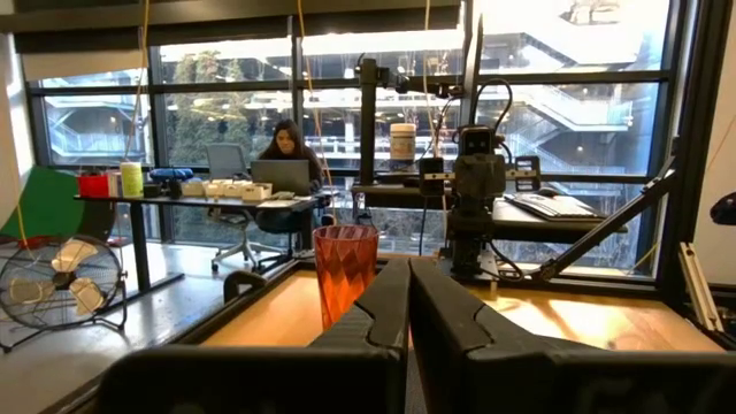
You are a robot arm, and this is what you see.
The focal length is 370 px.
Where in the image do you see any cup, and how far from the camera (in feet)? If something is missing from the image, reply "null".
[346, 270], 1.6 ft

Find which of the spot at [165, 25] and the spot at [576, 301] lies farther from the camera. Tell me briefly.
Farther: the spot at [165, 25]

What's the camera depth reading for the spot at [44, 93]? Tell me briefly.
Close to 11.9 ft.

